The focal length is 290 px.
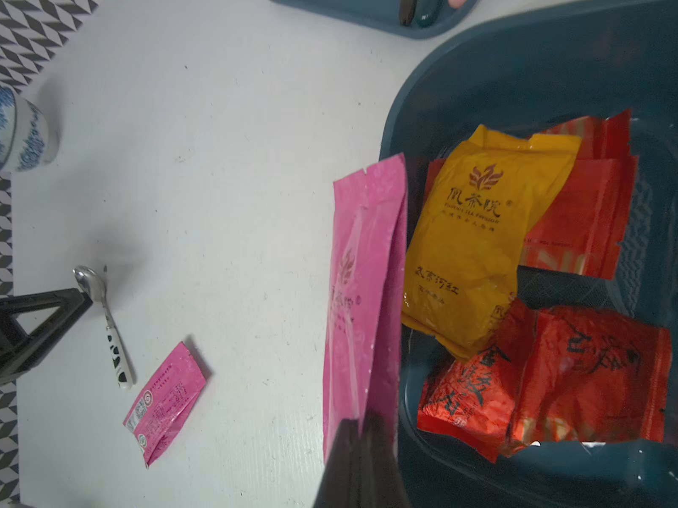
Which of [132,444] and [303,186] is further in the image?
[132,444]

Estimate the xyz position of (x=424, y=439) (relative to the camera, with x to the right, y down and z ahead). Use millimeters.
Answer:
(56, 114, 187)

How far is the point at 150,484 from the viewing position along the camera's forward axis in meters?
0.31

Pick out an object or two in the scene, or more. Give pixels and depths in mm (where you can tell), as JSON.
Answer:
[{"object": "long pink sachet", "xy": [364, 282]}, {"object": "deep teal plastic storage box", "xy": [532, 65], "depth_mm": 145}]

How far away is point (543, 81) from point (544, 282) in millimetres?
103

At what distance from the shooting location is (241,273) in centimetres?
26.4

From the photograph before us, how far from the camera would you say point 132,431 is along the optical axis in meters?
0.31

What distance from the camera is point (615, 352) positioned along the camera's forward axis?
0.410ft

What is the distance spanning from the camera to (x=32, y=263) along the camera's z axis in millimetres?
448

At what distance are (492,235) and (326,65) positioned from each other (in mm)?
187

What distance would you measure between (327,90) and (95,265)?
14.45 inches

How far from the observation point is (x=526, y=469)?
0.544 ft

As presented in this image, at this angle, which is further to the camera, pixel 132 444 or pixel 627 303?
pixel 132 444

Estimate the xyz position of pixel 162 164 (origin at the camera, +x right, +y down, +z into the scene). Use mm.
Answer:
(-201, -94, 319)

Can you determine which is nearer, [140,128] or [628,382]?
[628,382]

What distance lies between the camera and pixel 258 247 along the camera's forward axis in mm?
257

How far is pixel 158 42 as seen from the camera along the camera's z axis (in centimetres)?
33.2
